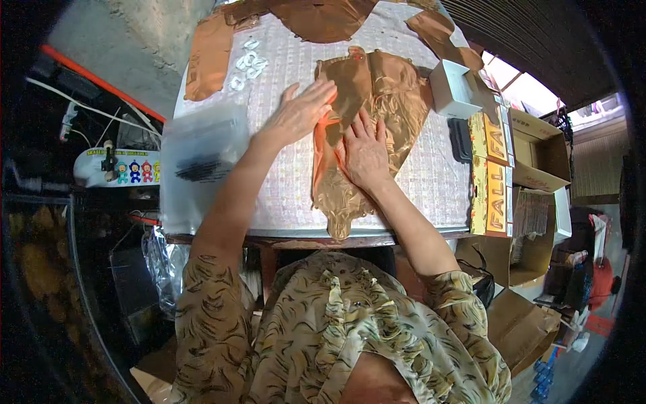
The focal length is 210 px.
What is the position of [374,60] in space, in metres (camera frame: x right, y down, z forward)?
(0.138, -0.345, 0.410)

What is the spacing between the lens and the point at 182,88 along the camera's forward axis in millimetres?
401

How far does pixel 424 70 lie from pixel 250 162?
1.561 feet

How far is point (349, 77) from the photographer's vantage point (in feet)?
1.346

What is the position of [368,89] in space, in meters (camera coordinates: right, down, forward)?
(0.111, -0.250, 0.407)

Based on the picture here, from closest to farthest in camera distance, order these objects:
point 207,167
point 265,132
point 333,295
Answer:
point 333,295 < point 265,132 < point 207,167

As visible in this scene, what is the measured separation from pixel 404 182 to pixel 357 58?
1.042 ft

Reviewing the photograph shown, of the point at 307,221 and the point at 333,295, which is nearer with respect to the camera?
the point at 333,295

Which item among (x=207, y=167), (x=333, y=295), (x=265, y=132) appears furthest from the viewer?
(x=207, y=167)

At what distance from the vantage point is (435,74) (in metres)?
0.371

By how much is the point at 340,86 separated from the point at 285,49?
0.607ft

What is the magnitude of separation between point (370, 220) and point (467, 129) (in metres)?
0.332

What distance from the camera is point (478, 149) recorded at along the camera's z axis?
378mm

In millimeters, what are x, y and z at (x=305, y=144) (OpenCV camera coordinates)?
(-26, -113, 405)

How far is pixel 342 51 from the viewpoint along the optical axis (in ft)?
1.346

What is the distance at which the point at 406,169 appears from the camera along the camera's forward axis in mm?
397

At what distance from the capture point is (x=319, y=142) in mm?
394

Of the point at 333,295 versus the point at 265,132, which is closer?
the point at 333,295

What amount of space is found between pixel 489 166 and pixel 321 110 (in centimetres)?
42.5

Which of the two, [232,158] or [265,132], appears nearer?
[265,132]

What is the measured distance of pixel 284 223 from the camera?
0.392 m

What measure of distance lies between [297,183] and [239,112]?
0.680 ft

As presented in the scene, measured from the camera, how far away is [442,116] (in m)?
0.398
